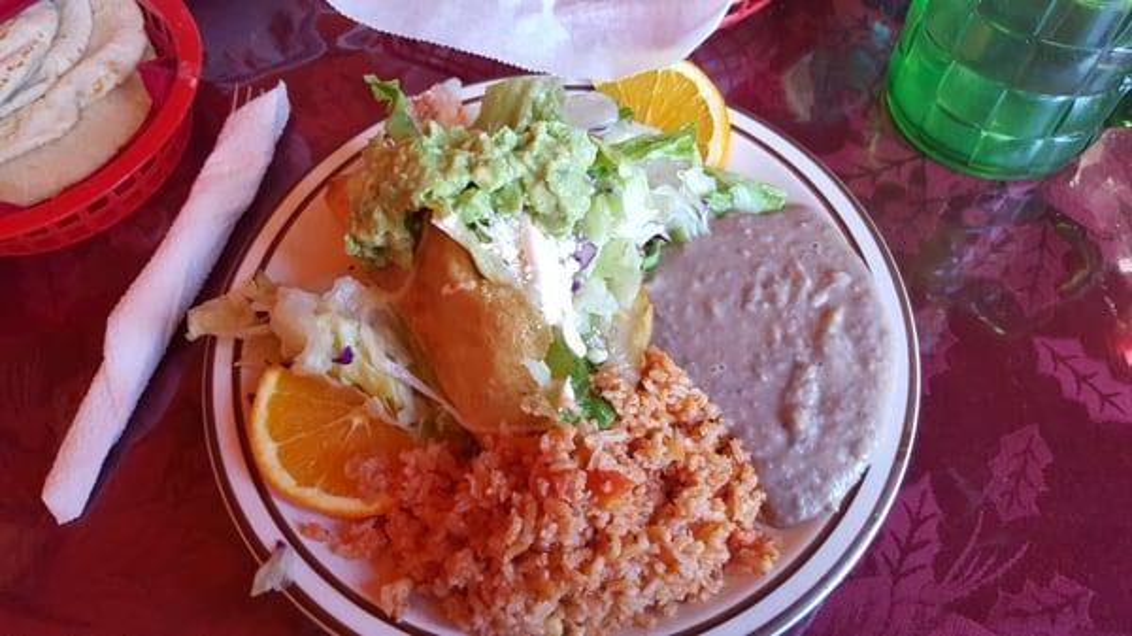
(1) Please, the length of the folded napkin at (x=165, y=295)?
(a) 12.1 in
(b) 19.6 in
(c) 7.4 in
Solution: (c)
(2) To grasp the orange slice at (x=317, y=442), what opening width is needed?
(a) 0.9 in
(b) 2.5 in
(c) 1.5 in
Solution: (b)
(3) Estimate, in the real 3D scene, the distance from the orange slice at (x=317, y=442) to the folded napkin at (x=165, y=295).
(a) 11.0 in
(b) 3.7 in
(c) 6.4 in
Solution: (b)
